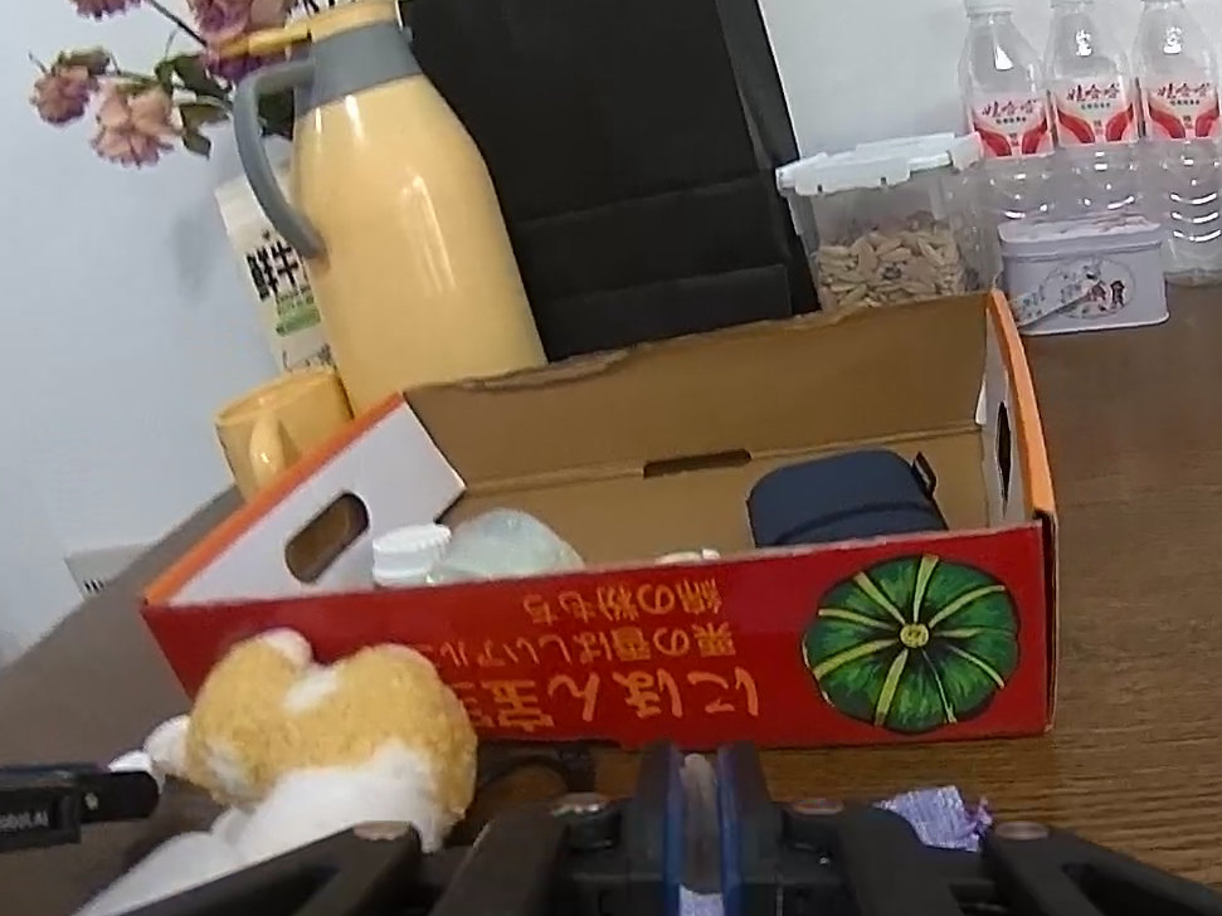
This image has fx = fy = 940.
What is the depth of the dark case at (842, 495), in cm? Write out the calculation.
True span ≈ 7.5 cm
Endpoints: (747, 507), (934, 485)
Span in pixels = sqrt((934 - 747)^2 + (507 - 485)^2) = 188 px
Depth = focal length * true span / span in pixels = 940 * 7.5 / 188 = 37.5 cm
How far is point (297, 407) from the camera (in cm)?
57.3
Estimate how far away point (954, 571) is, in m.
0.23
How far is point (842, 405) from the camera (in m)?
0.46
